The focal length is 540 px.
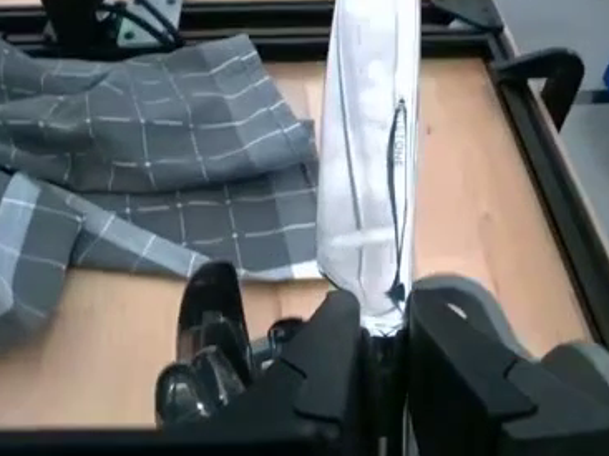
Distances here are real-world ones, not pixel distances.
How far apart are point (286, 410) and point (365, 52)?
0.215ft

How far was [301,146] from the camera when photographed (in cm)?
37.8

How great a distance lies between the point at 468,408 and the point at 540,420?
0.034 feet

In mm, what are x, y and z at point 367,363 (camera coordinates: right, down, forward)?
(11, 23, 90)

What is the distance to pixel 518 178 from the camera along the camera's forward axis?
406 millimetres

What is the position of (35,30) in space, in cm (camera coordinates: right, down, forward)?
(-25.1, -18.5, 51.1)

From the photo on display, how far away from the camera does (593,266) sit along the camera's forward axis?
0.345 m

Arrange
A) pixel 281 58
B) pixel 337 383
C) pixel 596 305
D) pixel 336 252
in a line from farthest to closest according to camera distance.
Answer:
pixel 281 58 → pixel 596 305 → pixel 336 252 → pixel 337 383

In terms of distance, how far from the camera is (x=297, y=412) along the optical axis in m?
0.061

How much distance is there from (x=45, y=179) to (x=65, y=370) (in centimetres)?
13.2

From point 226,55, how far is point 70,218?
7.00 inches

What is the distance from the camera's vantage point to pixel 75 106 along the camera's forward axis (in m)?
0.372

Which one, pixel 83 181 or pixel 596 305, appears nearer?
pixel 596 305

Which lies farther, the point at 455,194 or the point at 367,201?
the point at 455,194

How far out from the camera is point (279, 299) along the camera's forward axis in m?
0.345

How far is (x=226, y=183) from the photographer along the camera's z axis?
0.387m

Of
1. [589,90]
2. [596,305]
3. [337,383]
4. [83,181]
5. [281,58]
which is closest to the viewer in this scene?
[337,383]

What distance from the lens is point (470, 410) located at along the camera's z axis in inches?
2.61

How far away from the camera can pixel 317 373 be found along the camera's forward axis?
70 mm

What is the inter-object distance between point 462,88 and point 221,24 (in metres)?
0.236

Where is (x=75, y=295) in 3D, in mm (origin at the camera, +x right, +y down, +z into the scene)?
(-145, 43, 349)

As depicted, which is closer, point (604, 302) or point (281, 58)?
point (604, 302)

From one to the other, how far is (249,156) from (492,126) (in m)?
0.207
